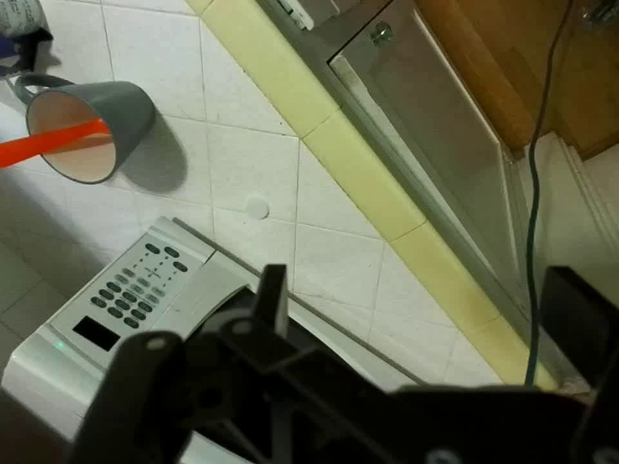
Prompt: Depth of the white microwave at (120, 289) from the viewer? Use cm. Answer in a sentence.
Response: The white microwave at (120, 289) appears at a camera distance of 49.3 cm.

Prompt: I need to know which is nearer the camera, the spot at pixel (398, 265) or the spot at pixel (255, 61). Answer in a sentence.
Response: Measured from the camera, the closer of the spot at pixel (398, 265) and the spot at pixel (255, 61) is the spot at pixel (255, 61).

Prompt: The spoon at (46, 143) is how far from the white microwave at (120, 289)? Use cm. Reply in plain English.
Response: Straight-line distance, the white microwave at (120, 289) to the spoon at (46, 143): 16.4 cm.

